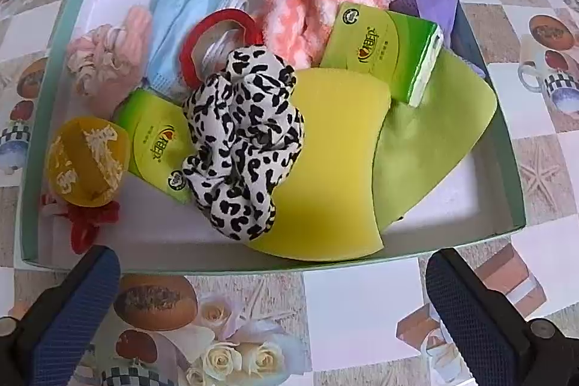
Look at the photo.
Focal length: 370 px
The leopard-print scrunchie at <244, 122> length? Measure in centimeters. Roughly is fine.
9cm.
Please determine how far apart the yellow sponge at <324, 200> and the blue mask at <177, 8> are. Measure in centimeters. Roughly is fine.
17cm.
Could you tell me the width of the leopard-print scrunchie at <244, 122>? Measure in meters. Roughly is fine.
0.05m.
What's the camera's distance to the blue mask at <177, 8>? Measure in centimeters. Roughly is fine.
24cm.
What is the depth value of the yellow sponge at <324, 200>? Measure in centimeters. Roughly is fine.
17cm.
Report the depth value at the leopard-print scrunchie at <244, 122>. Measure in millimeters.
160mm.
